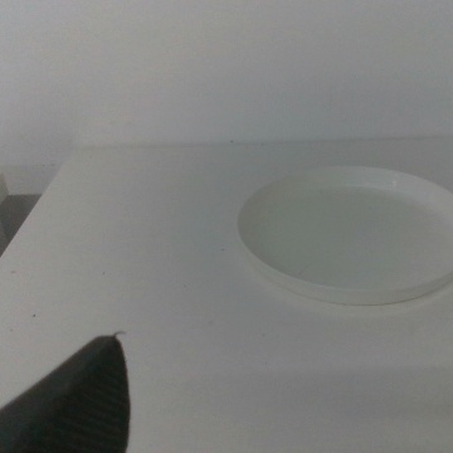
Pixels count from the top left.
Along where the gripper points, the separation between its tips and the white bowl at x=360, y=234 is 0.32 m.
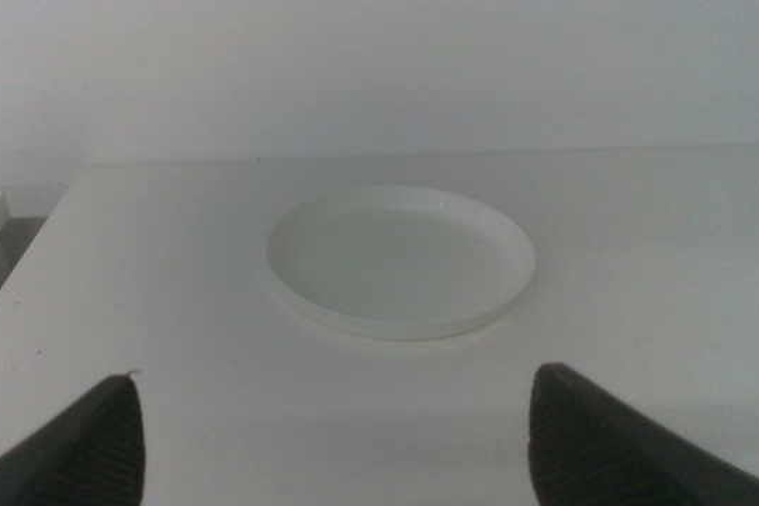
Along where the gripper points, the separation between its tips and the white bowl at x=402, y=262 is 0.32 m.
